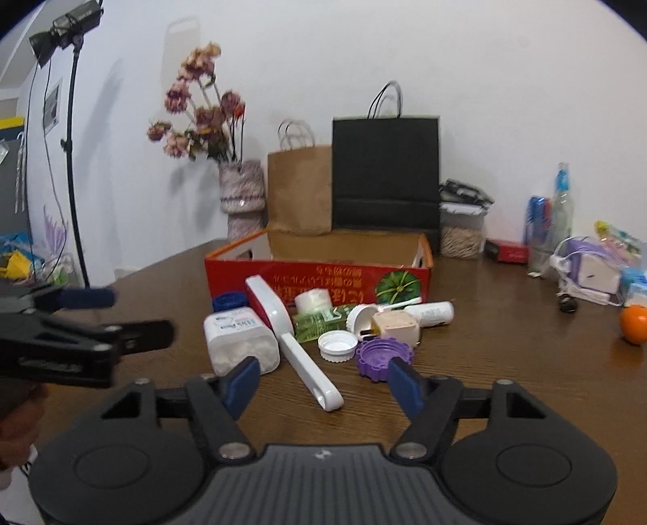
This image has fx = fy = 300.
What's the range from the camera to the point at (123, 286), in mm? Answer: 543 mm
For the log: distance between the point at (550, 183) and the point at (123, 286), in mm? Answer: 1049 mm
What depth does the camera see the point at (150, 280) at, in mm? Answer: 568 mm
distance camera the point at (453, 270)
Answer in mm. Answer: 562 mm
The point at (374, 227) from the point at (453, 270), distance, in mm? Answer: 213 mm
